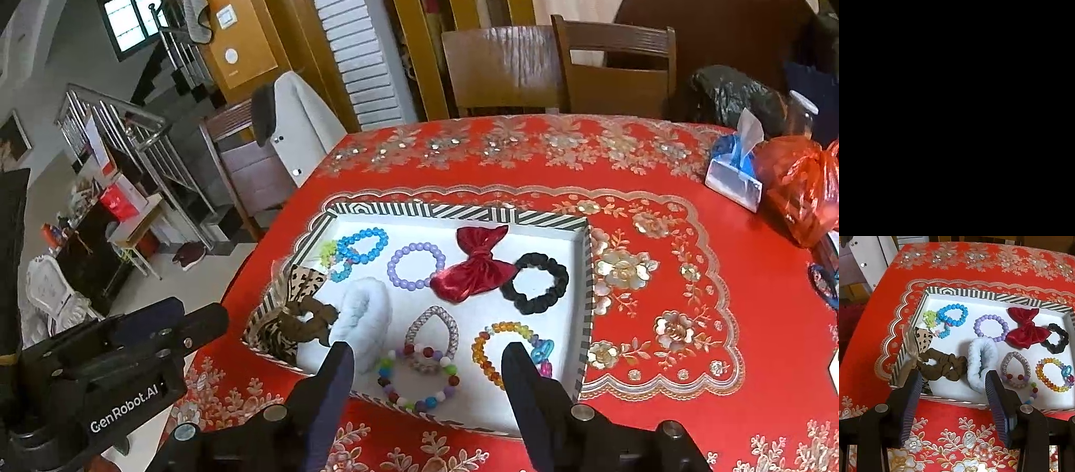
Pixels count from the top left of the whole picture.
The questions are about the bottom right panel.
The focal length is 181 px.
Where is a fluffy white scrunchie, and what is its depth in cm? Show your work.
Location: (981, 363)
Endpoints: (967, 365), (996, 368)
Size in pixels = √((996 - 967)² + (368 - 365)²) = 29 px
True size ≈ 4.2 cm
Depth = focal length · true size / size in pixels = 181 · 4.2 / 29 = 26.2 cm
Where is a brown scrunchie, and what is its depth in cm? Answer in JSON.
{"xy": [940, 366], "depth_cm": 28.1}
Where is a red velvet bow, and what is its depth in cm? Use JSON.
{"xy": [1025, 328], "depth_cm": 32.5}
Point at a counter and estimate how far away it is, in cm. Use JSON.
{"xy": [1013, 269], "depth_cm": 48.0}
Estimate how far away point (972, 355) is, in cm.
26.4
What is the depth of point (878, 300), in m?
0.411
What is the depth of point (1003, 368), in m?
0.290
